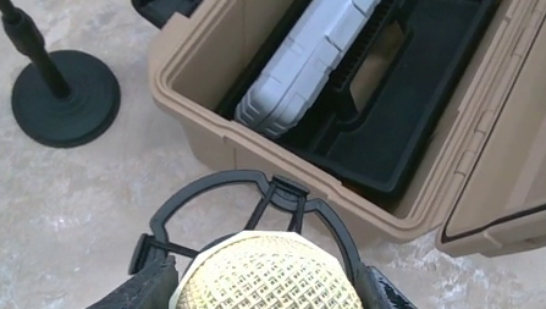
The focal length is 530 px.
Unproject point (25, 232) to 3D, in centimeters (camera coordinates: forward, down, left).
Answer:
(51.9, 7.7, 24.2)

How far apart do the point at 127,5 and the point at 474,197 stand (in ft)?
1.480

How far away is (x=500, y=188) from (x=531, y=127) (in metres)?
0.058

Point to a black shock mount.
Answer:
(247, 193)

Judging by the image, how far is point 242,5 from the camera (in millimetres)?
451

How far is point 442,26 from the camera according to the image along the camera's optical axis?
1.790 ft

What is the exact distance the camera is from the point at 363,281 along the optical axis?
12.1cm

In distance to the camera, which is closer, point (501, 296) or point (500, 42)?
point (500, 42)

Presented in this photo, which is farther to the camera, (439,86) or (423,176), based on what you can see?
(439,86)

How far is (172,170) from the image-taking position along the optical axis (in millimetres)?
551

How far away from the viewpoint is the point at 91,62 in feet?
1.876

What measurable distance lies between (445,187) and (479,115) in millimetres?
67

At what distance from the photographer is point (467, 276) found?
1.736 feet

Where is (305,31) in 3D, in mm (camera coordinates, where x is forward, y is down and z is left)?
(444, -102, -28)

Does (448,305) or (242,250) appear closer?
(242,250)

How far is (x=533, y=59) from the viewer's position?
397 millimetres

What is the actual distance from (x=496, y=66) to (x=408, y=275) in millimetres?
229

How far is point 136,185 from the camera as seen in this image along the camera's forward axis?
54.3cm
